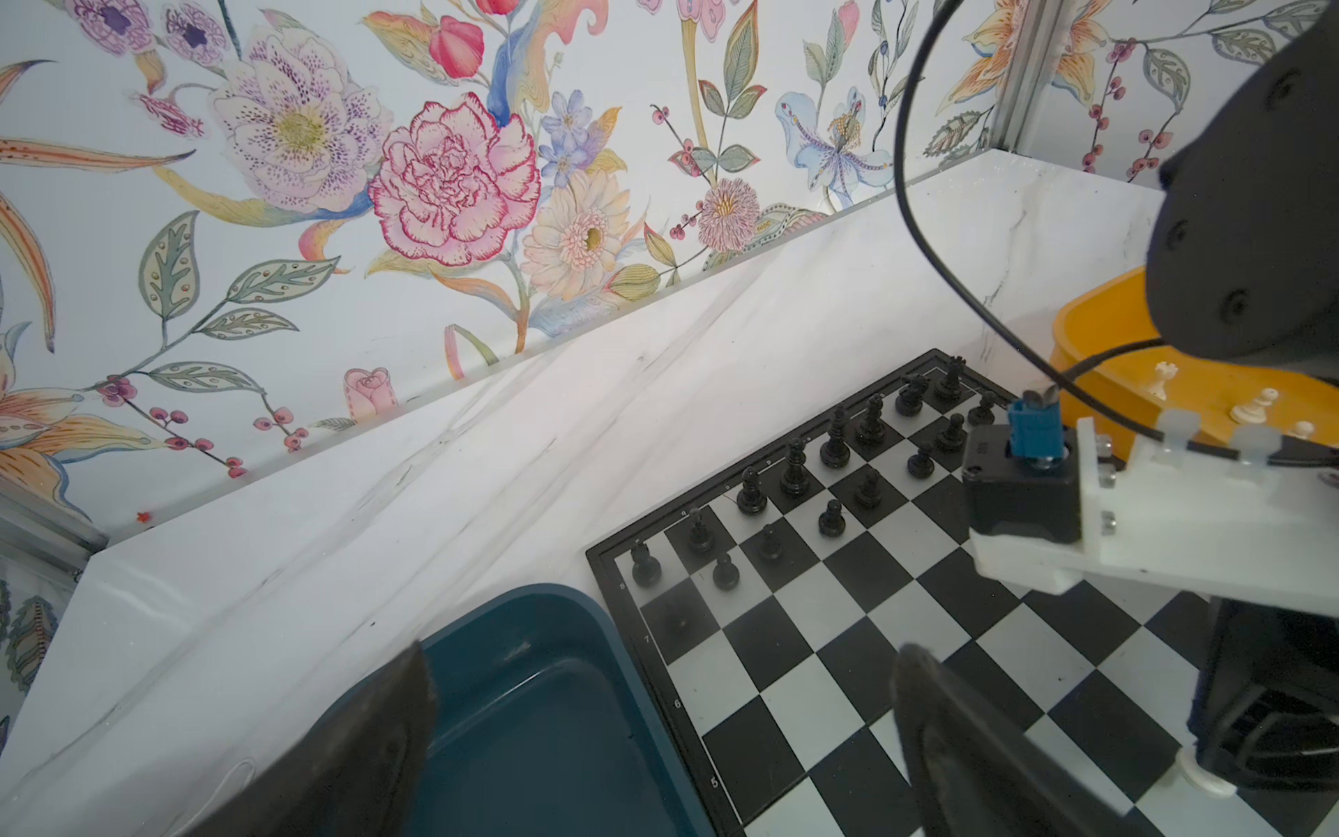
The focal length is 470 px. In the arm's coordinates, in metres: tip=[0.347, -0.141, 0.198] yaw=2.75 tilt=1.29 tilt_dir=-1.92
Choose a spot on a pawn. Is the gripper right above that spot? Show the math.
Pawn: pixel (830, 521)
Where the gripper would land: (712, 804)
Gap right in the picture ≈ 0.083 m
Gap up in the picture ≈ 0.133 m
Picture right, in the arm's axes = (cos(yaw), sin(yaw)) = (cos(2.75), sin(2.75)) = (-0.924, 0.382)
Picture up, in the arm's axes = (-sin(yaw), cos(yaw)) = (-0.382, -0.924)
Move = gap right * picture right + gap up * picture up = 0.083 * (-0.924, 0.382) + 0.133 * (-0.382, -0.924) = (-0.127, -0.091) m
Target = tip + move = (0.347, -0.141) + (-0.127, -0.091) = (0.220, -0.232) m
Length of the move = sqrt((-0.127)^2 + (-0.091)^2) = 0.156 m
Lined up (within 0.02 m)? 0.156 >= 0.02, so no
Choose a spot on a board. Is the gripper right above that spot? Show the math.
Board: pixel (764, 660)
Where the gripper would land: (712, 804)
Gap right in the picture ≈ 0.030 m
Gap up in the picture ≈ 0.062 m
Picture right, in the arm's axes = (cos(yaw), sin(yaw)) = (cos(2.75), sin(2.75)) = (-0.924, 0.382)
Picture up, in the arm's axes = (-sin(yaw), cos(yaw)) = (-0.382, -0.924)
Move = gap right * picture right + gap up * picture up = 0.030 * (-0.924, 0.382) + 0.062 * (-0.382, -0.924) = (-0.051, -0.046) m
Target = tip + move = (0.347, -0.141) + (-0.051, -0.046) = (0.296, -0.187) m
Length of the move = sqrt((-0.051)^2 + (-0.046)^2) = 0.069 m
Lined up (within 0.02 m)? 0.069 >= 0.02, so no
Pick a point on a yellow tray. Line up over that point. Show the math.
Yellow tray: pixel (1104, 321)
Where the gripper would land: (712, 804)
Gap right in the picture ≈ 0.320 m
Gap up in the picture ≈ 0.263 m
Picture right, in the arm's axes = (cos(yaw), sin(yaw)) = (cos(2.75), sin(2.75)) = (-0.924, 0.382)
Picture up, in the arm's axes = (-sin(yaw), cos(yaw)) = (-0.382, -0.924)
Move = gap right * picture right + gap up * picture up = 0.320 * (-0.924, 0.382) + 0.263 * (-0.382, -0.924) = (-0.396, -0.121) m
Target = tip + move = (0.347, -0.141) + (-0.396, -0.121) = (-0.049, -0.262) m
Length of the move = sqrt((-0.396)^2 + (-0.121)^2) = 0.414 m
Already lined up (within 0.02 m)? 0.414 >= 0.02, so no
